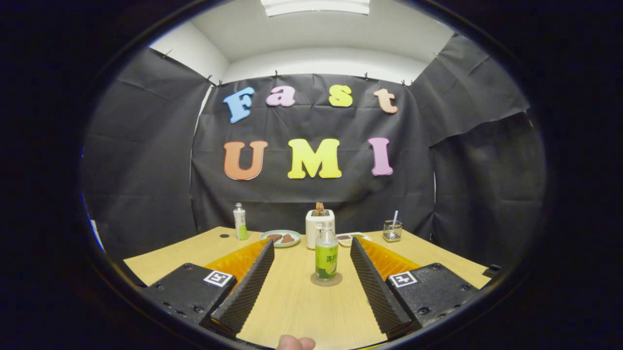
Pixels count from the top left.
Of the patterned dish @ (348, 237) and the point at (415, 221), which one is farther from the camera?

The point at (415, 221).

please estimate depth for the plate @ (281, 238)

69.0 cm.

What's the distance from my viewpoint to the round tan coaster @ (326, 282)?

33.2 cm.

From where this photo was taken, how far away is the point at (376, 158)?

97.7 cm.

